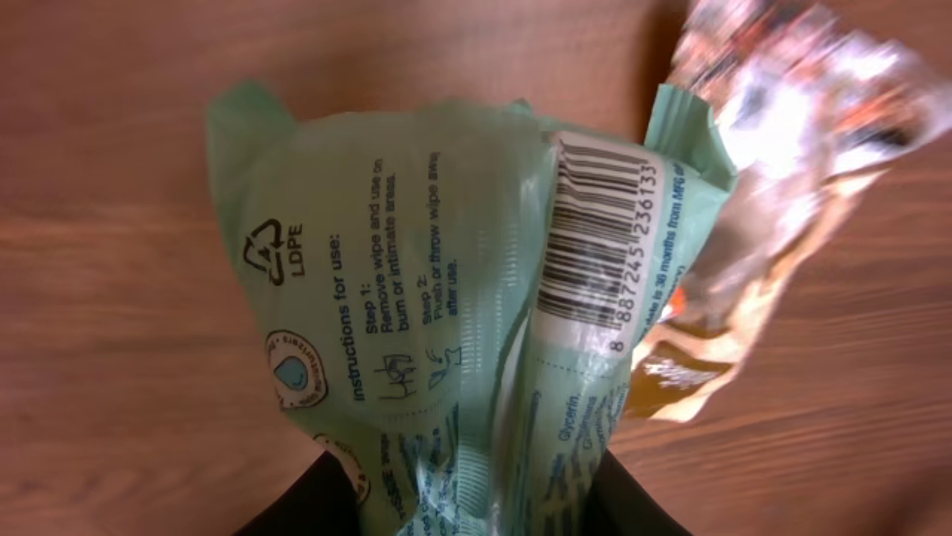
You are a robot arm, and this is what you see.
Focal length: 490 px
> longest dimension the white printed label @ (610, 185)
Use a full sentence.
Lengthwise, the white printed label @ (610, 185) comes in at around 2.8cm.
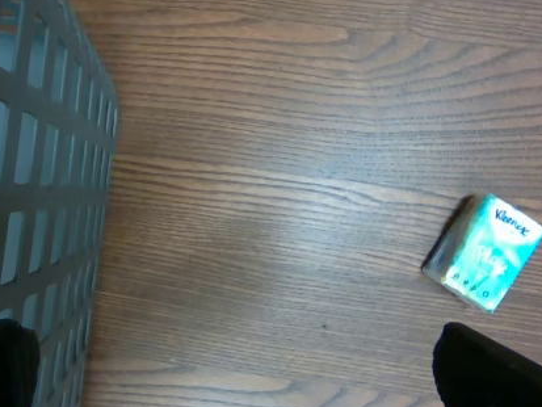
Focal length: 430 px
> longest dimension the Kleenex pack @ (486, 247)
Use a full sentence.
Lengthwise, the Kleenex pack @ (486, 247) comes in at around 7.6cm.
